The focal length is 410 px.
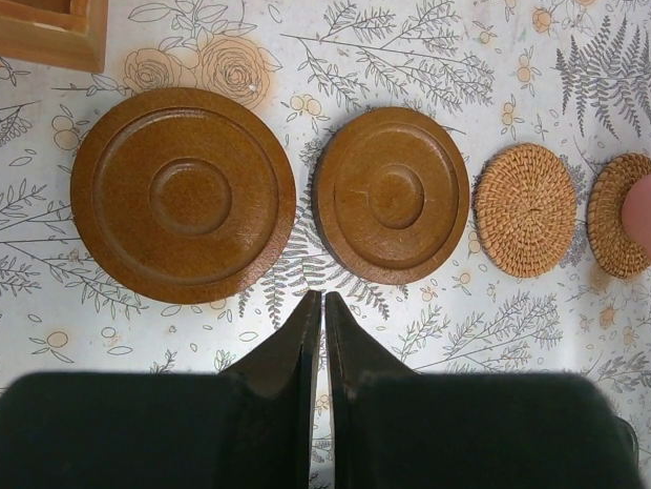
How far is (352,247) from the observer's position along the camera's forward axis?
0.244 m

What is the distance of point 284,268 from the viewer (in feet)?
0.786

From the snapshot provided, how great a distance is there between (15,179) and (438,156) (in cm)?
23.0

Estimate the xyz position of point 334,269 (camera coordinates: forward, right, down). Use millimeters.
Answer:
(251, 6, 16)

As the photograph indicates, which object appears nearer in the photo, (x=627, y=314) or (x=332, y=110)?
(x=332, y=110)

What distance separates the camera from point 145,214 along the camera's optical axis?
0.202 m

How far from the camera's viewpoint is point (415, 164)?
25.8 cm

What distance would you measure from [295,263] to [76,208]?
11.5 cm

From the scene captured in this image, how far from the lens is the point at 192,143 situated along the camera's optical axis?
8.18 inches

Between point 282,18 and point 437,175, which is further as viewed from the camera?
point 437,175

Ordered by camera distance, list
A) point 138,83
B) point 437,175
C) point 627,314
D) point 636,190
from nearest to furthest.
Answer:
point 138,83, point 437,175, point 636,190, point 627,314

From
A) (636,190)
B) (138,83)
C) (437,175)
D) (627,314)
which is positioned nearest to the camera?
(138,83)

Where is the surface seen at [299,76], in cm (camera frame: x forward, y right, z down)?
(23.5, -1.5, -9.7)

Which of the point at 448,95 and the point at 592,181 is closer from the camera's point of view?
the point at 448,95

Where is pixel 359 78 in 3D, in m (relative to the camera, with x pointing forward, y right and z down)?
(0.249, 0.021, -0.101)

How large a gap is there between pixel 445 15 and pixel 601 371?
323 mm

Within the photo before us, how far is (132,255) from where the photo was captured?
0.199 metres

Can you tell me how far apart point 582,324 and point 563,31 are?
0.774ft

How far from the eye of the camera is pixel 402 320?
273mm

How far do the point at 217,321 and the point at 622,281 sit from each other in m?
0.347

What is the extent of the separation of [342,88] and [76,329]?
0.642ft

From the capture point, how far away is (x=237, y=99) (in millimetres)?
223

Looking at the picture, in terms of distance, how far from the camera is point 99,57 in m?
0.182
